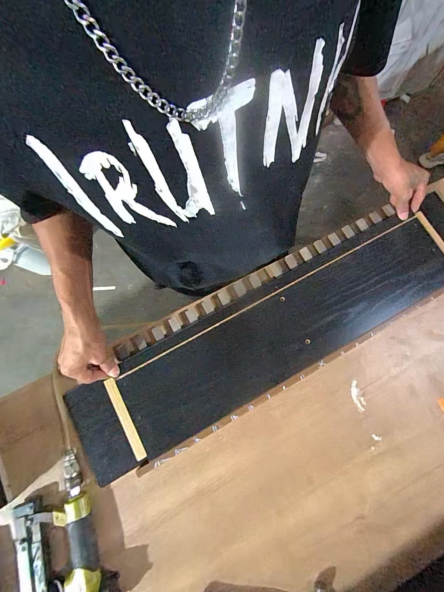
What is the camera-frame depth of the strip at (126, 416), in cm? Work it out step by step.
Opposite edges: (107, 379), (144, 463)
True size parallel to the image plane ≈ 16.3 cm
Size in pixels = √((144 − 107)² + (463 − 379)²) = 92 px
Focal length ≈ 260 px
Depth = focal length × true size / size in pixels = 260 × 16.3 / 92 = 46.1 cm
